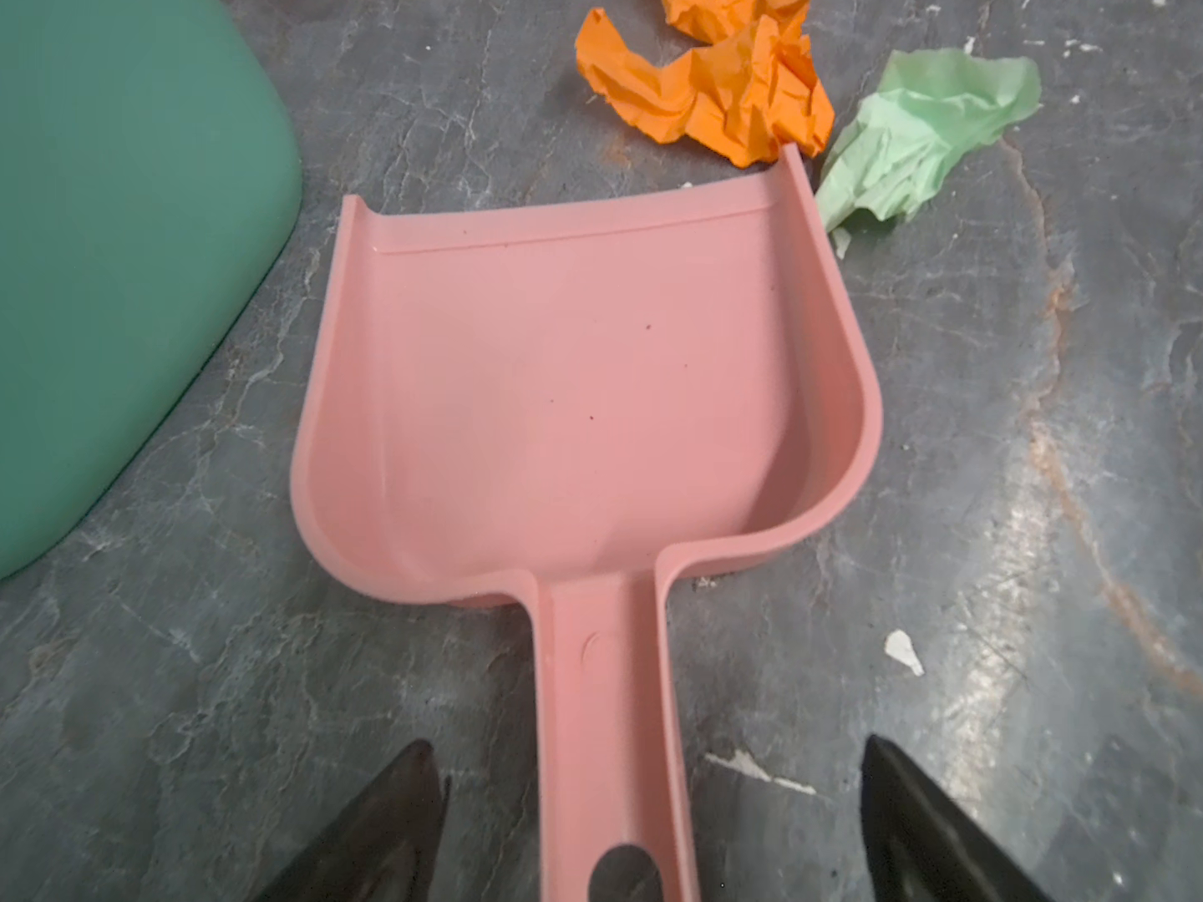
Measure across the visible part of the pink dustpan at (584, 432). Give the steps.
Real size: about 16.9 cm
Edge pixels: (558, 205), (631, 843)
Apparent size = sqrt((631 - 558)^2 + (843 - 205)^2) = 642 px
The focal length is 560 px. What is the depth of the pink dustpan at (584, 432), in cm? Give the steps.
Distance = focal length * real size / apparent size = 560 * 16.9 / 642 = 14.7 cm
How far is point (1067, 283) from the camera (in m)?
0.172
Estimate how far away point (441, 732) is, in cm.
13.5
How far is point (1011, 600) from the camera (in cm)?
14.1
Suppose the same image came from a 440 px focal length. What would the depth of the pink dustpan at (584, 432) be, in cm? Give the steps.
Distance = focal length * real size / apparent size = 440 * 16.9 / 642 = 11.6 cm
